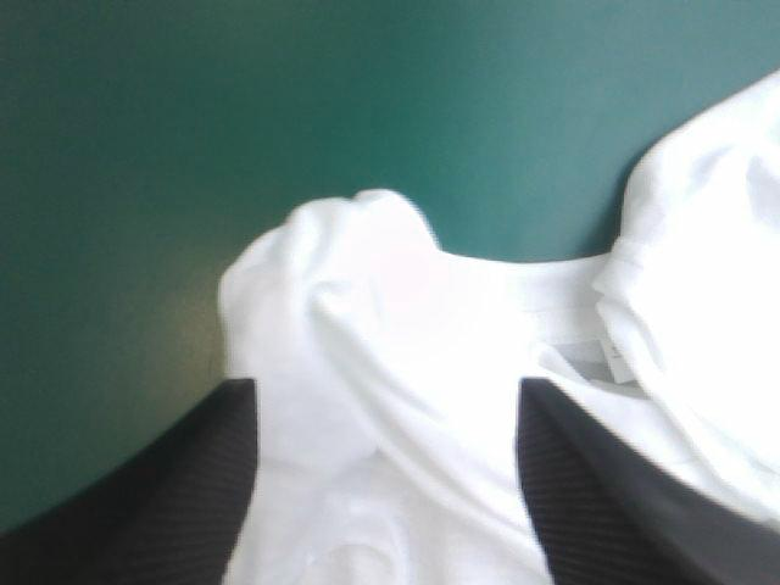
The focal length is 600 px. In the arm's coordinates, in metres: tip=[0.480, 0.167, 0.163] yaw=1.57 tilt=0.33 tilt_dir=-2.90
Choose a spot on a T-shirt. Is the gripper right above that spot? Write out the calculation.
T-shirt: at (388, 346)
Spot straight below the gripper: (410, 343)
Offset right in the picture: about -0.008 m
Offset up in the picture: about -0.001 m
Picture right, in the arm's axes = (cos(yaw), sin(yaw)) = (cos(1.57), sin(1.57)) = (0.001, 1.000)
Picture up, in the arm's axes = (-sin(yaw), cos(yaw)) = (-1.000, 0.001)
Move = offset right * picture right + offset up * picture up = -0.008 * (0.001, 1.000) + (-0.001) * (-1.000, 0.001) = (0.001, -0.008) m
Goal = tip + move = (0.480, 0.167) + (0.001, -0.008) = (0.481, 0.159) m
Length of the move = sqrt(0.001^2 + (-0.008)^2) = 0.008 m
Lined up (within 0.02 m)? 0.008 < 0.02, so yes
